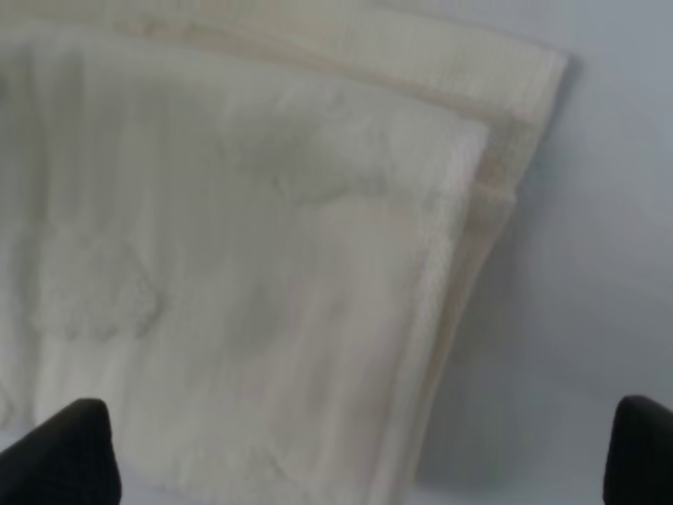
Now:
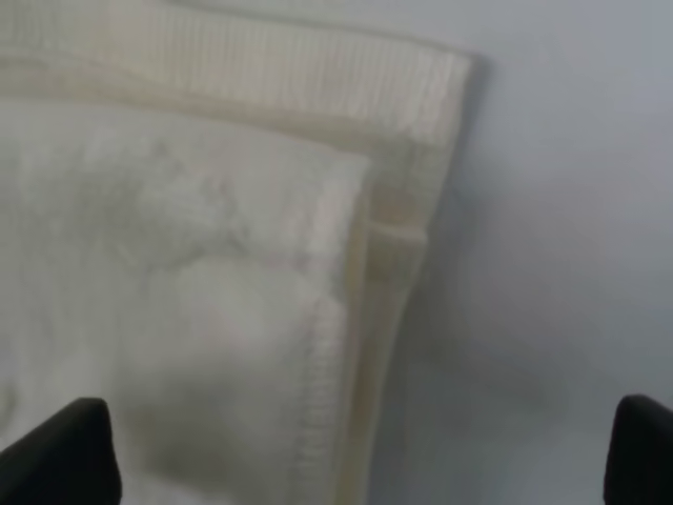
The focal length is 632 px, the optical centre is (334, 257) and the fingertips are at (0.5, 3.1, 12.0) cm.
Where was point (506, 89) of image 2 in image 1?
[592, 84]
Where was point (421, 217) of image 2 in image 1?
[511, 182]
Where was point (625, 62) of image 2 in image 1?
out of view
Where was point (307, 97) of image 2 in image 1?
[438, 76]
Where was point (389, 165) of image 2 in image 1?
[495, 136]
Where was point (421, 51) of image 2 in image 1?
[531, 48]
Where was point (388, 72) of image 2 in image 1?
[503, 62]
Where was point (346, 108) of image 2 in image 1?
[467, 88]
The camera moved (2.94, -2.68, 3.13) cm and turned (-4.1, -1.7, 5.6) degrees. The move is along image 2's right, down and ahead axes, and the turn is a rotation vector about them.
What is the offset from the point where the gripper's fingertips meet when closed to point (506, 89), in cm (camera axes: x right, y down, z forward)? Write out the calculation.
Same point in image 1: (592, 84)
Lens distortion: small
Without the rotation = (592, 84) rotated by (4.1, 1.7, -5.6) degrees = (600, 5)
Disparity in x = 600 - 506 = 94 px
Pixels from centre = 600 - 334 = 266 px
Depth = (focal length · move right - pixels from centre · move ahead) / disparity = (632 · 2.94 - 266 · 3.13) / 94 = (1858.08 - 832.58) / 94 = 1025.5 / 94 = 10.9 cm
Right of the camera = (x - centre x) · depth / focal length = (506 - 334) · 10.9 / 632 = 3.0 cm
Down from the camera = (y - centre y) · depth / focal length = (89 - 257) · 10.9 / 632 = -2.9 cm
From the fingertips = (right, down, depth) - fingertips = (3.0, -2.9, 10.9) - (0.5, 3.1, 12.0) = (2.5, -6.0, -1.1) cm
Between the fingers? no
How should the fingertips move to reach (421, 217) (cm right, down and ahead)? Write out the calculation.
Same point in image 1: (511, 182)
Lens distortion: small
Without the rotation = (511, 182) rotated by (4.1, 1.7, -5.6) degrees = (523, 117)
Disparity in x = 523 - 421 = 102 px
Pixels from centre = 523 - 334 = 189 px
Depth = (focal length · move right - pixels from centre · move ahead) / disparity = (632 · 2.94 - 189 · 3.13) / 102 = (1858.08 - 591.57) / 102 = 1266.51 / 102 = 12.4 cm
Right of the camera = (x - centre x) · depth / focal length = (421 - 334) · 12.4 / 632 = 1.7 cm
Down from the camera = (y - centre y) · depth / focal length = (217 - 257) · 12.4 / 632 = -0.8 cm
From the fingertips = (right, down, depth) - fingertips = (1.7, -0.8, 12.4) - (0.5, 3.1, 12.0) = (1.2, -3.9, 0.4) cm
Between the fingers? no
